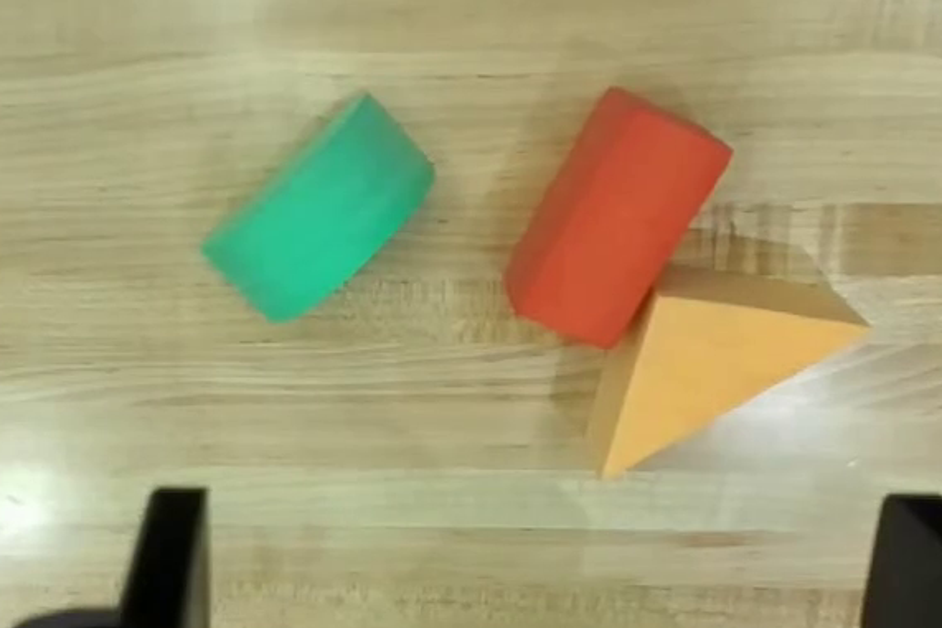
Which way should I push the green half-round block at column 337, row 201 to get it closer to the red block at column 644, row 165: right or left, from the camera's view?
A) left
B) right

B)

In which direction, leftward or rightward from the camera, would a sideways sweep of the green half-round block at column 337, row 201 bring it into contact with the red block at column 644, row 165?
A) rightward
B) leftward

A)

